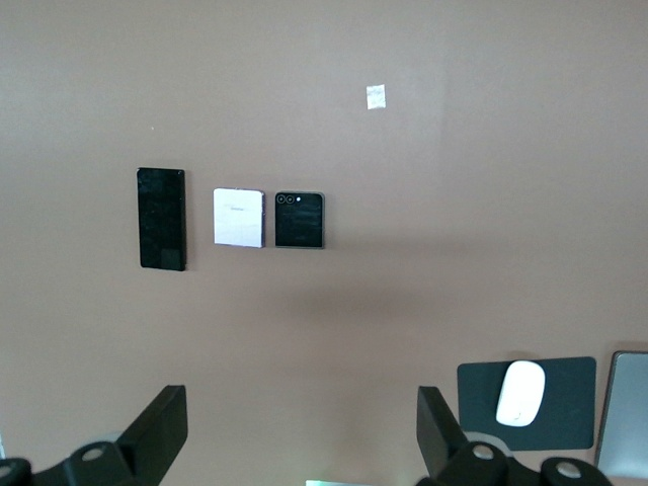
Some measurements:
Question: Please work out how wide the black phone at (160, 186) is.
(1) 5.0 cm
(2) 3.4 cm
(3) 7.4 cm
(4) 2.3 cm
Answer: 3

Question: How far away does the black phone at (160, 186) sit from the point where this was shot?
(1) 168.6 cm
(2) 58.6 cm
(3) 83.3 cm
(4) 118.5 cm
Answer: 2

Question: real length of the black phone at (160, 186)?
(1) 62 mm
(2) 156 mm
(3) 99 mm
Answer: 2

